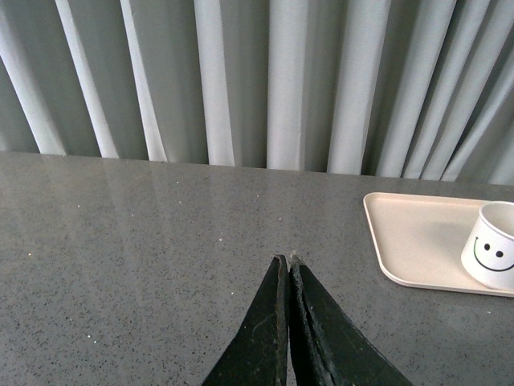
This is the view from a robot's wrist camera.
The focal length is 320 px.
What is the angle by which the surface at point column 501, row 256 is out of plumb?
2°
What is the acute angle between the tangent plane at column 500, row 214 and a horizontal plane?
62°
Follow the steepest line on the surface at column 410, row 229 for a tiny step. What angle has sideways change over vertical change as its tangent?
90°
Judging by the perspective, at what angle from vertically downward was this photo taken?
60°
